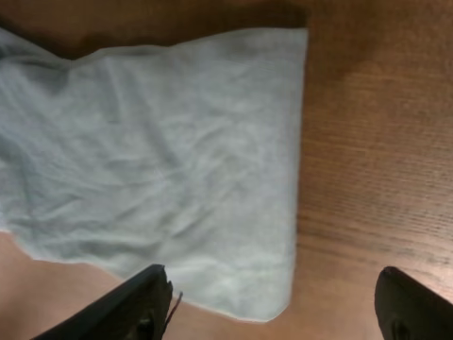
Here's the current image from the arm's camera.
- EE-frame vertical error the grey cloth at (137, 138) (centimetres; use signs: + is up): +1.6
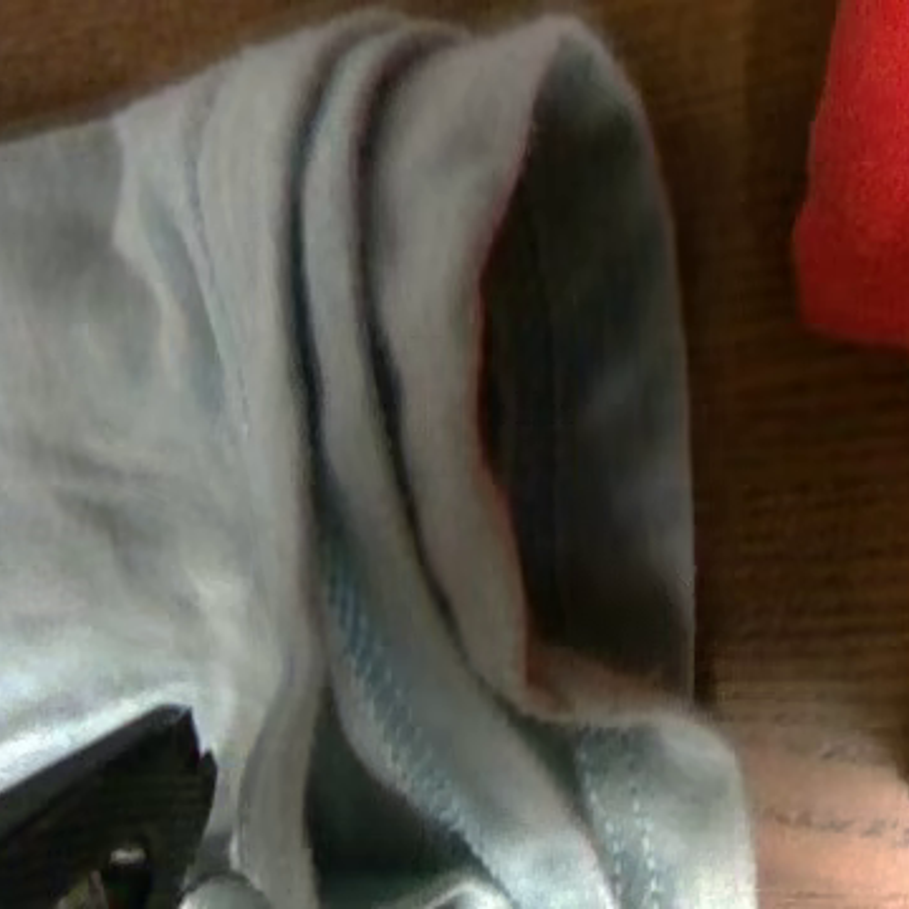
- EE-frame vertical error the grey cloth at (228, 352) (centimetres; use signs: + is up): +4.2
